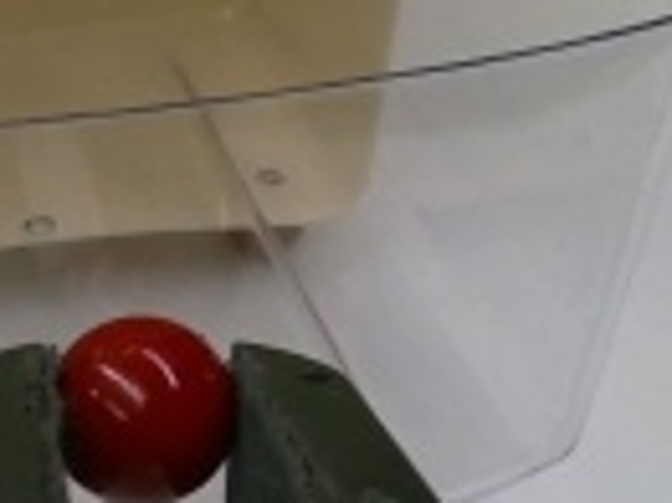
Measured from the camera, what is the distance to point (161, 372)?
0.099 m

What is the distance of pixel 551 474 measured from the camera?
0.659ft

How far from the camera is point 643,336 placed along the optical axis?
0.761 ft

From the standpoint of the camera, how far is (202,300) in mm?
134

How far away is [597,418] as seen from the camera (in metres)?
0.213

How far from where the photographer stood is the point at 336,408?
93 millimetres

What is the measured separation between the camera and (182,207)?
4.81 inches

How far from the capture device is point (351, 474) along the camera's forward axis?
82 mm
